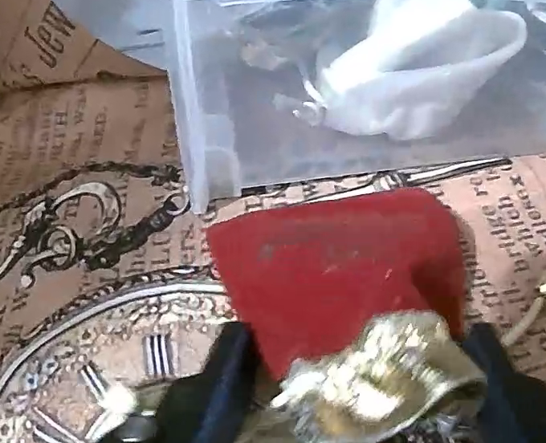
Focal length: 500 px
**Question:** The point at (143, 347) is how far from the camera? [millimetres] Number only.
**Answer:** 129

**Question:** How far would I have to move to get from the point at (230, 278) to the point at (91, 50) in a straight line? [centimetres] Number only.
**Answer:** 13.6

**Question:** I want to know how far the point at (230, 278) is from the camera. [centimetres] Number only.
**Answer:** 13.5

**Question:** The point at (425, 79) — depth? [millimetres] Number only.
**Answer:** 148

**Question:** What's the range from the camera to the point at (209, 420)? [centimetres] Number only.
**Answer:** 8.4

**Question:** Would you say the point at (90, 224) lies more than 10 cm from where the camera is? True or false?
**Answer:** True.

